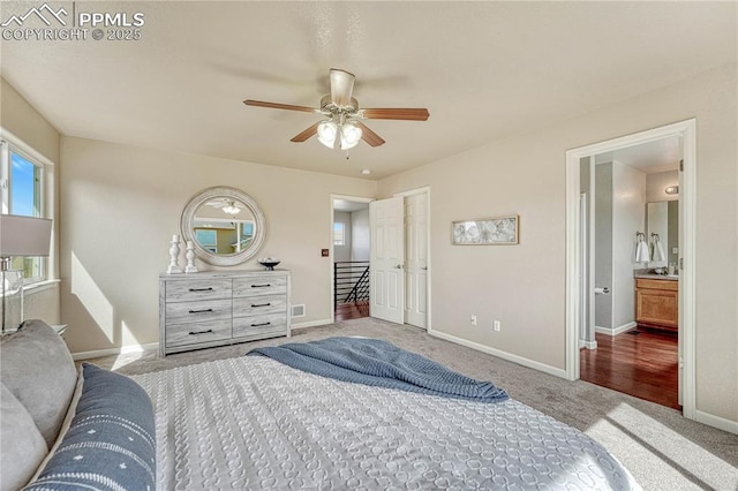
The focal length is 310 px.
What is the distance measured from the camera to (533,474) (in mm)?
923

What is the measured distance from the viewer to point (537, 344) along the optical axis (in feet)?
10.8

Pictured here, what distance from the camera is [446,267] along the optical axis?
14.5ft

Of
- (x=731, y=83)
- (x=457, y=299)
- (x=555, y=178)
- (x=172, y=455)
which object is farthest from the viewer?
(x=457, y=299)

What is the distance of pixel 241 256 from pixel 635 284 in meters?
6.09

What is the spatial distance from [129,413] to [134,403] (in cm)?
9

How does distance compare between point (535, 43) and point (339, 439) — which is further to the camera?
point (535, 43)

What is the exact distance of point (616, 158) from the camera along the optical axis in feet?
14.8

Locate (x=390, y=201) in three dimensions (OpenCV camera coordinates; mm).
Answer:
(363, -755, 5344)

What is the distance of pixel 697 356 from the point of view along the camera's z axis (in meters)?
2.31

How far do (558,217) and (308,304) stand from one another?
366 cm

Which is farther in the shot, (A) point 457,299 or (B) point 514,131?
(A) point 457,299

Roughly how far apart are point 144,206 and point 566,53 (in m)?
4.58

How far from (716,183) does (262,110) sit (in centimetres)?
358

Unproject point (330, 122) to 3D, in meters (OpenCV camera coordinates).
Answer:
(-0.28, -0.90, 2.32)

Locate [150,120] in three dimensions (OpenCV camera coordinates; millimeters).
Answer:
(-2152, -1232, 3096)

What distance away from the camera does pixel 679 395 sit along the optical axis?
246 cm

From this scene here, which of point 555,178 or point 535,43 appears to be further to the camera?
point 555,178

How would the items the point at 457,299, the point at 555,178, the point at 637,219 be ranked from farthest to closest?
the point at 637,219, the point at 457,299, the point at 555,178

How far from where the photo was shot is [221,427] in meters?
1.18

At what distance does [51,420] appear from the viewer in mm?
955

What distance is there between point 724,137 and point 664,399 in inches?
81.7

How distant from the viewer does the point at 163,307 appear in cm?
358
